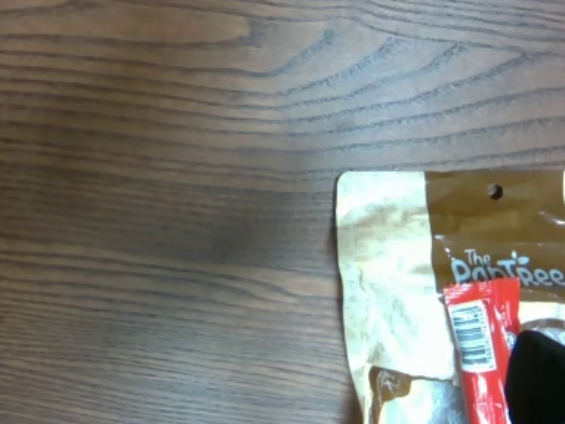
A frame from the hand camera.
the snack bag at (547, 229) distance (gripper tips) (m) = 0.210
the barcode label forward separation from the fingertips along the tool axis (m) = 0.102
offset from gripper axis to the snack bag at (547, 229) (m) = 0.153 right, 0.051 down
